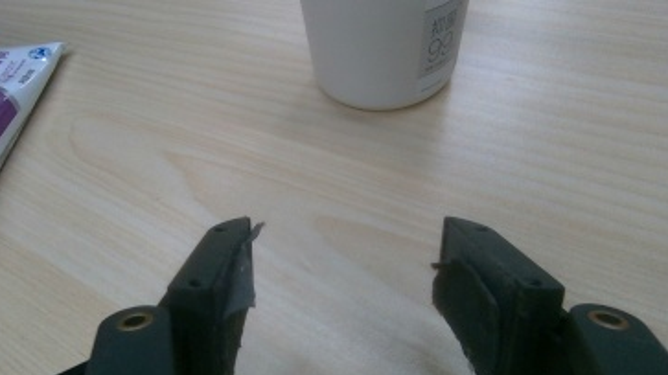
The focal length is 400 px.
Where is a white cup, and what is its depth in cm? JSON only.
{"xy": [387, 50], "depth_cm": 15.9}
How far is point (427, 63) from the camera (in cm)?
16.7
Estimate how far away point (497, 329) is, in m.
0.072
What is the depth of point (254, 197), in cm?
16.9
